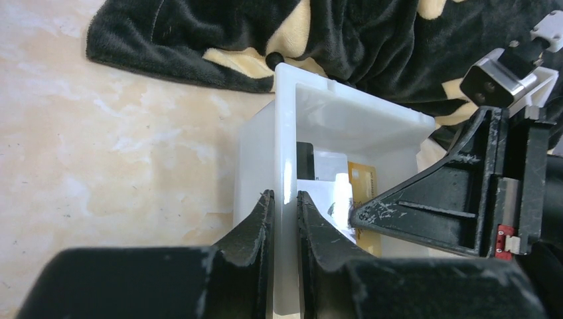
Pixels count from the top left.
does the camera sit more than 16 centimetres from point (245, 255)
no

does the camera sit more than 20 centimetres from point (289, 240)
no

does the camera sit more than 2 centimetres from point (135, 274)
yes

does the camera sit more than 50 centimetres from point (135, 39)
no

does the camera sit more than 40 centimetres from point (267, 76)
no

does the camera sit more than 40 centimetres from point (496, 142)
no

